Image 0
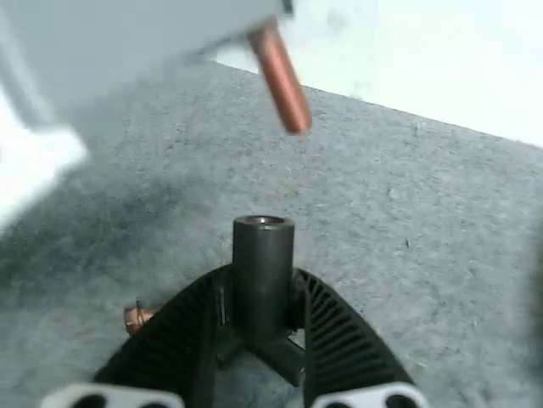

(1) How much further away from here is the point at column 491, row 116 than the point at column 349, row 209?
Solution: 96 mm
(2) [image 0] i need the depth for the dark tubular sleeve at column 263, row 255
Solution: 115 mm
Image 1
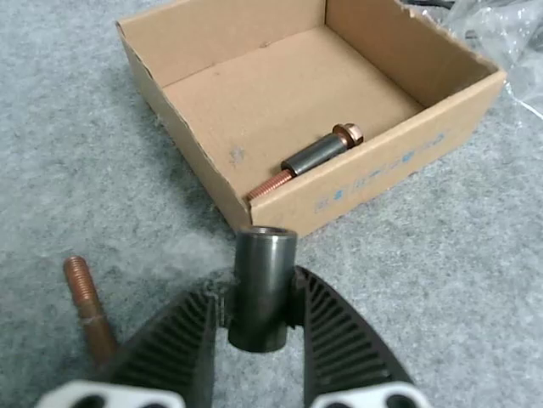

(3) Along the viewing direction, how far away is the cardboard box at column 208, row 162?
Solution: 172 mm
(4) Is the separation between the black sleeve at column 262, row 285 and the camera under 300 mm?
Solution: Yes
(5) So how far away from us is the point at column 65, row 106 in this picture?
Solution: 253 mm
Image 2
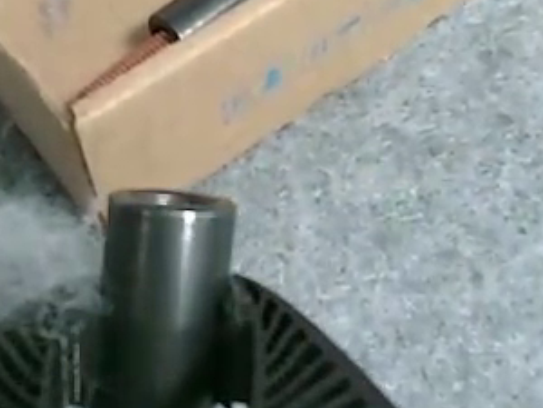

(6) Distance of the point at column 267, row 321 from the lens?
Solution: 120 mm
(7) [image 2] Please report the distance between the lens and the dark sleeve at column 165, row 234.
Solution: 119 mm
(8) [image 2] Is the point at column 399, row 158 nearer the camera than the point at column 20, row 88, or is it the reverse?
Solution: The point at column 20, row 88
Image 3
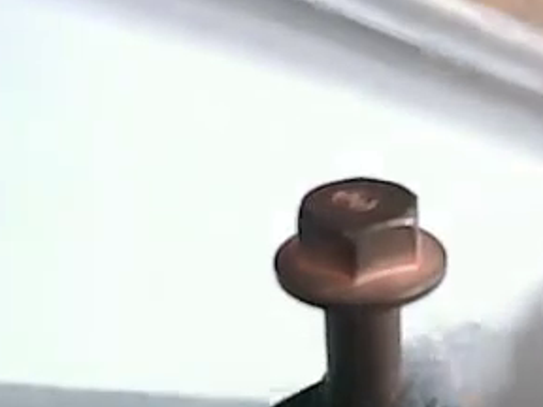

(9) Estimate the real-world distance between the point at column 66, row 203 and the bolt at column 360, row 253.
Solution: 367 mm
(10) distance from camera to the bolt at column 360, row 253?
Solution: 102 mm
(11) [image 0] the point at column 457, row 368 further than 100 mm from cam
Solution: Yes
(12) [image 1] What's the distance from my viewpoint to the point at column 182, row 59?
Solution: 251 mm
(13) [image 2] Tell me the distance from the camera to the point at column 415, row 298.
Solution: 184 mm
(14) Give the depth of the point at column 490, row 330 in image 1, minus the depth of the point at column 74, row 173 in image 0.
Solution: -164 mm
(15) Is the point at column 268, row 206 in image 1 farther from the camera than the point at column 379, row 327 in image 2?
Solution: No
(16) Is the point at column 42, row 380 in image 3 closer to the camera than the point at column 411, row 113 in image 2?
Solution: No
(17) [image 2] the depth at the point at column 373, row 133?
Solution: 202 mm
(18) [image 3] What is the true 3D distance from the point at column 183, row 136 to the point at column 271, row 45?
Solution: 67 mm
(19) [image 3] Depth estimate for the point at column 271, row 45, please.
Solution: 471 mm
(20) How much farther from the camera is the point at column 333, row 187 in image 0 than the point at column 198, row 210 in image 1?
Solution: 127 mm
